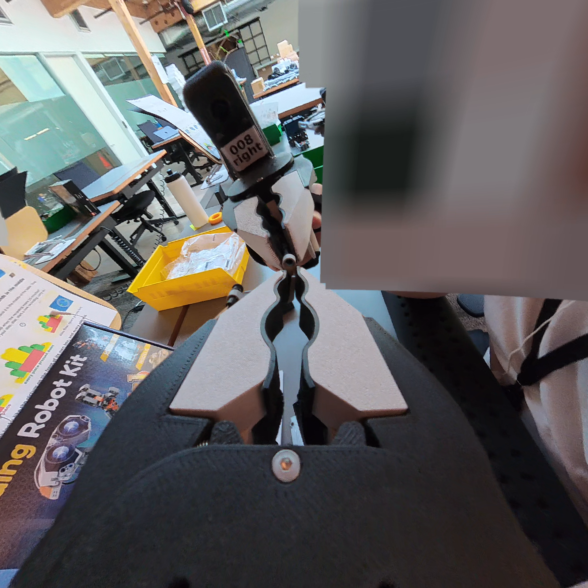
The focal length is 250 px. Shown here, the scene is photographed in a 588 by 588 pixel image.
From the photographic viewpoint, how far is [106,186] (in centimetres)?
228.4

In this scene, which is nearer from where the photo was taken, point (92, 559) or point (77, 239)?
point (92, 559)

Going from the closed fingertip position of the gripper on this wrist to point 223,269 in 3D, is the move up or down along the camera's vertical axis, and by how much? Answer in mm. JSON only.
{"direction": "up", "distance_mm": 44}

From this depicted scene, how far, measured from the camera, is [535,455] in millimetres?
267

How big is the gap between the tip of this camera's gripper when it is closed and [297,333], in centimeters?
36.9

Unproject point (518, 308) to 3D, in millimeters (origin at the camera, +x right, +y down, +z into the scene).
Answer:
(242, 15, 266)

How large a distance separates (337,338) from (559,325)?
0.260 meters

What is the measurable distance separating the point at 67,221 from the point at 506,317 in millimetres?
2831

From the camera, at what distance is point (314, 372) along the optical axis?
74mm

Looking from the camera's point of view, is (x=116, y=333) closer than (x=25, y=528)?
No

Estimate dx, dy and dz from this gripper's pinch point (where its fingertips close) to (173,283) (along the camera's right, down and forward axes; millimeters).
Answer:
(-304, -12, 470)

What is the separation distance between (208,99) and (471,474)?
26.8cm

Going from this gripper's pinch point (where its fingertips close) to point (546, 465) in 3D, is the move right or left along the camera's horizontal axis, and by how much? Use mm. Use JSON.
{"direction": "right", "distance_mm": 266}

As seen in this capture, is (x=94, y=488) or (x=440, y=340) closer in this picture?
(x=94, y=488)

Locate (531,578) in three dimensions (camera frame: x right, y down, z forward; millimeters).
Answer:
(38, 46, 40)

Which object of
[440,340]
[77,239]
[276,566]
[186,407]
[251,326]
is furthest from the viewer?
[77,239]

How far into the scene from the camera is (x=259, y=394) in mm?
69

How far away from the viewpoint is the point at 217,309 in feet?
2.101

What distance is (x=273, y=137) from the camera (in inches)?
60.09

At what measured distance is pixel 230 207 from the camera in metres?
0.228

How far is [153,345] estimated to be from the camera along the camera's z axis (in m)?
0.413

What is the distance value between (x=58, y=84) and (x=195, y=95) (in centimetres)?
701.5

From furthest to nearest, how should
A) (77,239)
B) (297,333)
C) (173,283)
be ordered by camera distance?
(77,239) → (173,283) → (297,333)

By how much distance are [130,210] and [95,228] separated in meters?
0.977

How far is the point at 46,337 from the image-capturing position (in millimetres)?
395

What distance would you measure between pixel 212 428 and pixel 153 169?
11.166 feet

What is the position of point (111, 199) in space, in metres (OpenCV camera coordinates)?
(-1.576, -0.815, 2.135)
